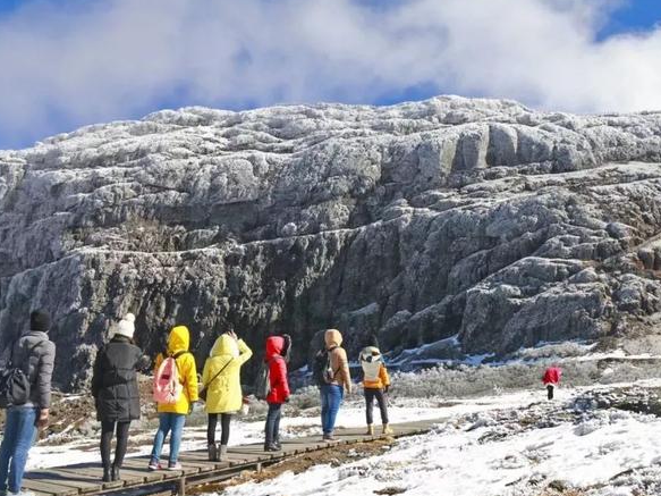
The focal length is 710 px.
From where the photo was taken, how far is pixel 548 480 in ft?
24.9

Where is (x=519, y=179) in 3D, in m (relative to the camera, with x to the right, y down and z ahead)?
(15.65, -5.62, 59.17)

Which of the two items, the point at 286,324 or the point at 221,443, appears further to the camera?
the point at 286,324

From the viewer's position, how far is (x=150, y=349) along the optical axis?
5953 centimetres

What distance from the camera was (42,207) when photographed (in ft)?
232

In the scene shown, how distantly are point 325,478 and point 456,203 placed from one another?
159ft

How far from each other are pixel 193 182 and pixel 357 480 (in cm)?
6044

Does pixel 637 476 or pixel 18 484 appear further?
pixel 18 484

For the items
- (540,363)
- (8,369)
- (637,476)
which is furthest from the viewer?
(540,363)

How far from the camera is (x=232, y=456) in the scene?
1222 centimetres

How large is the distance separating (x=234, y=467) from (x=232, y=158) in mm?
58818

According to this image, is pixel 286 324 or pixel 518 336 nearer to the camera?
pixel 518 336

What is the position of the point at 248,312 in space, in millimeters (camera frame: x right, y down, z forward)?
(-6740, 5333, 58656)

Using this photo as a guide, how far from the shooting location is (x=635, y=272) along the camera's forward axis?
4539 cm

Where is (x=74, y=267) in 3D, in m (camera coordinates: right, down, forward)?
(-21.68, 1.63, 59.89)

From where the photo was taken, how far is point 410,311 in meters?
52.5

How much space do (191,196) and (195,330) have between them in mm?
14328

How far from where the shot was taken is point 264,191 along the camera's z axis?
65367mm

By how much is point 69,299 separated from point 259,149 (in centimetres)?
2543

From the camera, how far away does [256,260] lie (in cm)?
6052

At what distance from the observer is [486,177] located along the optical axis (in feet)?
200

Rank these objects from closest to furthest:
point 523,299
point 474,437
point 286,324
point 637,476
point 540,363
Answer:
point 637,476
point 474,437
point 540,363
point 523,299
point 286,324

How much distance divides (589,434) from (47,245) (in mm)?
64718
